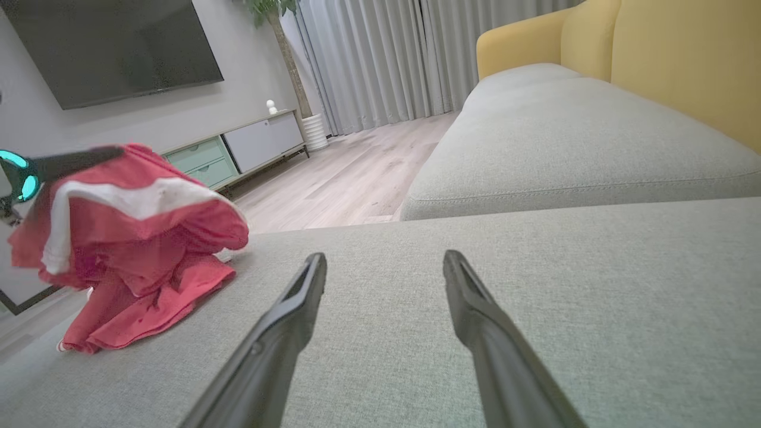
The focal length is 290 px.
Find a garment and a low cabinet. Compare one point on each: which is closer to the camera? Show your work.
Garment: at (131, 238), depth ≈ 30.6 cm
Low cabinet: at (250, 149), depth ≈ 237.4 cm
Compare the depths: 30.6 < 237.4
Closer to the camera: garment
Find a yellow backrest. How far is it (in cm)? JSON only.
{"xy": [684, 54], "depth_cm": 61.4}
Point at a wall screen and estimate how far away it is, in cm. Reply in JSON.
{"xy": [113, 47], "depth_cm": 175.8}
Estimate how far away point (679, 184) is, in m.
0.39
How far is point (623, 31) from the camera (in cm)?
97.4
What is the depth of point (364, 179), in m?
1.89
